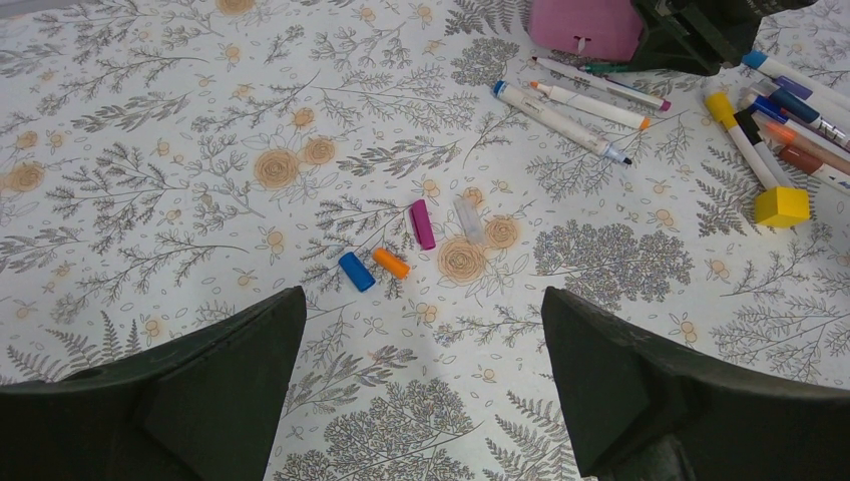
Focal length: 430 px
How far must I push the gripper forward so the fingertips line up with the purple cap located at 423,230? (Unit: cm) 15.5 centimeters
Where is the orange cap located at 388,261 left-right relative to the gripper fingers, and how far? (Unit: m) Left 0.029 meters
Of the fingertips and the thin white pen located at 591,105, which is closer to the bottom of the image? The fingertips
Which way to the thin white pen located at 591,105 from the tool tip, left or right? Right
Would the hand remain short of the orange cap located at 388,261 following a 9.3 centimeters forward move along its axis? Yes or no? Yes
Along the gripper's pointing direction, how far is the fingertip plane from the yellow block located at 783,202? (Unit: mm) 167 millimeters
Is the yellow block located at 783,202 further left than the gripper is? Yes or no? No
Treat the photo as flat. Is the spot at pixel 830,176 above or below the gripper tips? Above
